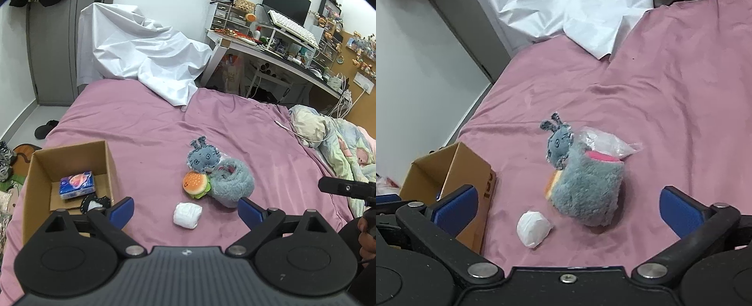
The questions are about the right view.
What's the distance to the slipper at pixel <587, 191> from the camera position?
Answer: About 26.2 cm.
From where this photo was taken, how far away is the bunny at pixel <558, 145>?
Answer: About 33.4 cm.
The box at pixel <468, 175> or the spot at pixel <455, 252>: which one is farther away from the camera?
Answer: The box at pixel <468, 175>.
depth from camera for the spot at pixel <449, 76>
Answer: About 154.7 cm.
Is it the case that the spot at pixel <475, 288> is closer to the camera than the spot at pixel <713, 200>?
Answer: Yes.
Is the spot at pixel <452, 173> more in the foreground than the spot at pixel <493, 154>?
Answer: Yes.
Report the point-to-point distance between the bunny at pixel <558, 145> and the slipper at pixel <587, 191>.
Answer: About 8.9 cm.
